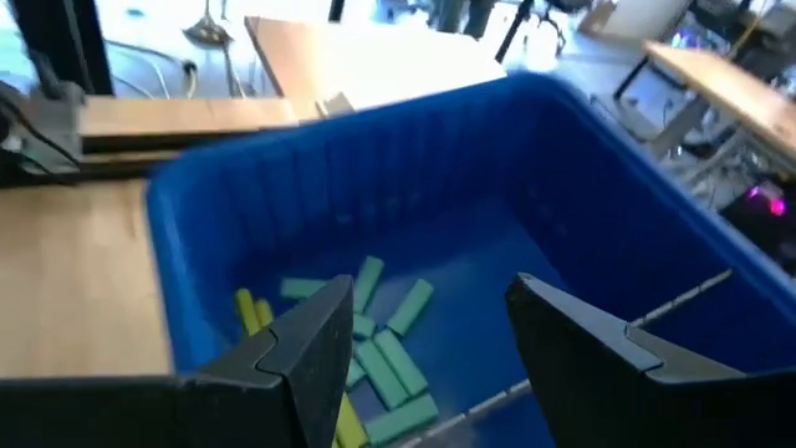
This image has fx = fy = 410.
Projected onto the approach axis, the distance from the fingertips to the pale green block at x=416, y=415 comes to 8.7 in.
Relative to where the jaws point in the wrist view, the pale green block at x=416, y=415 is 10.6 in down.
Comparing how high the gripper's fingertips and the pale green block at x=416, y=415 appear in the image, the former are higher.
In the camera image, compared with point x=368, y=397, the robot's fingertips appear higher.
